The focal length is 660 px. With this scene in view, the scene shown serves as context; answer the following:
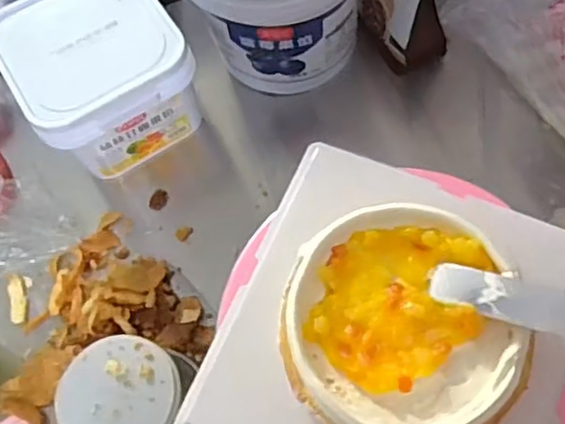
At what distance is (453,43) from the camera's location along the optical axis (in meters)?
0.765

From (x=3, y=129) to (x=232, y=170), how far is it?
0.897ft

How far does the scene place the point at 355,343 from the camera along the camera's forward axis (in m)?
0.487

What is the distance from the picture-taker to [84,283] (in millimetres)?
713

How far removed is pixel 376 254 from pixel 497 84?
14.07 inches

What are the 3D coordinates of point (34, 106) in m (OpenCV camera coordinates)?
(-0.234, -0.102, 0.643)

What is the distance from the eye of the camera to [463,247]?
1.612 feet

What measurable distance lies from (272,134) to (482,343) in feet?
1.510

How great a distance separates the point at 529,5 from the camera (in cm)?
77.6

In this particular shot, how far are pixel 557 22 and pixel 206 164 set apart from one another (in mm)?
471

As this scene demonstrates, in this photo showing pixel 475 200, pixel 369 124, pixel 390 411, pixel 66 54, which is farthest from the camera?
pixel 369 124

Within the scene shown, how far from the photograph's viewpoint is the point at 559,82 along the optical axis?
2.332ft

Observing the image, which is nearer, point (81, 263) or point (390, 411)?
point (390, 411)

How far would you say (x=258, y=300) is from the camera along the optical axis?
0.539 meters

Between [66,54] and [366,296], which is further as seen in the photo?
[66,54]

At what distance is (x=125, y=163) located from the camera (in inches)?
29.59

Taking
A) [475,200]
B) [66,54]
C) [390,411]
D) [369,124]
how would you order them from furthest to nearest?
1. [369,124]
2. [66,54]
3. [475,200]
4. [390,411]

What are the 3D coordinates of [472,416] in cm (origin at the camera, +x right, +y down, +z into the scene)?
(13.0, 13.8, 45.2)

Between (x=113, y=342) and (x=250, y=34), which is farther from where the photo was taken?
(x=250, y=34)

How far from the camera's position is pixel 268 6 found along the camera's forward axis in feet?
2.089

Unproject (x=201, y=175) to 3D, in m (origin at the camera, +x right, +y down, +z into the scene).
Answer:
(-0.102, -0.048, 0.847)

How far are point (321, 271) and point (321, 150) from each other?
13.7 centimetres

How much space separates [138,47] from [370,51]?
0.955ft
